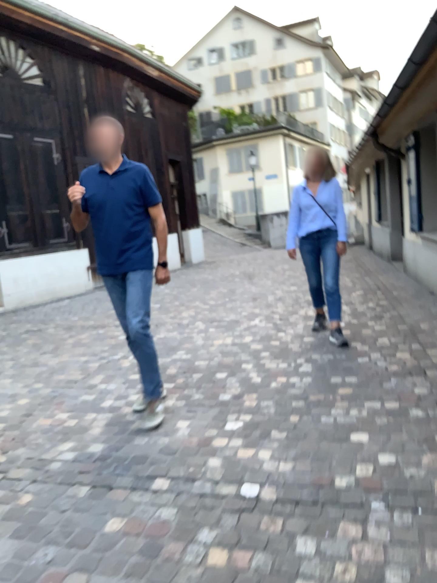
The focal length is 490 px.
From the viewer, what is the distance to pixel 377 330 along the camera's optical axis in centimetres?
438

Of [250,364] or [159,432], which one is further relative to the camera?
[250,364]

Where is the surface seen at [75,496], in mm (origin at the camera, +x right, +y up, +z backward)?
(-658, -976, -2264)

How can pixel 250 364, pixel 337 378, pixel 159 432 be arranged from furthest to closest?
pixel 250 364
pixel 337 378
pixel 159 432

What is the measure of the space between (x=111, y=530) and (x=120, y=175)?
1.96 metres

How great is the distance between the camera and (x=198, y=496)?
7.08ft

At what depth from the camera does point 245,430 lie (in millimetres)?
2729

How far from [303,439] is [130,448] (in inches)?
36.6

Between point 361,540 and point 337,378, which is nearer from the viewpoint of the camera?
point 361,540

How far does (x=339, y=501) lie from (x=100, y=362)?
9.20ft

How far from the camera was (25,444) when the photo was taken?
9.38 ft

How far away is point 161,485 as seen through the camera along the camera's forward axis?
2.28 metres

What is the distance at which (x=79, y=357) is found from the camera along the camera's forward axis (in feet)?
15.0

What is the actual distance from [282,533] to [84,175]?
2292 mm

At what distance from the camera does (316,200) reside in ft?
13.8

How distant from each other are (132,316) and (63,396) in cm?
96

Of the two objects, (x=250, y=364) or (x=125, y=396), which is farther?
(x=250, y=364)

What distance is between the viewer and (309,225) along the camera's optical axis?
13.9ft

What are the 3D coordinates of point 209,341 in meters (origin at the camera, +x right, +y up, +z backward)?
(-0.08, -0.54, -4.66)

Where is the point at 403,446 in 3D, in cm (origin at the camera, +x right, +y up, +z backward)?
(90, -78, -237)

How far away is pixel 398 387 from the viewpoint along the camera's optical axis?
3.05 metres

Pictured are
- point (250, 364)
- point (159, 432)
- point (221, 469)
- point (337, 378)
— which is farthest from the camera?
point (250, 364)

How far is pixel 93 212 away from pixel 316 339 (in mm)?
2289
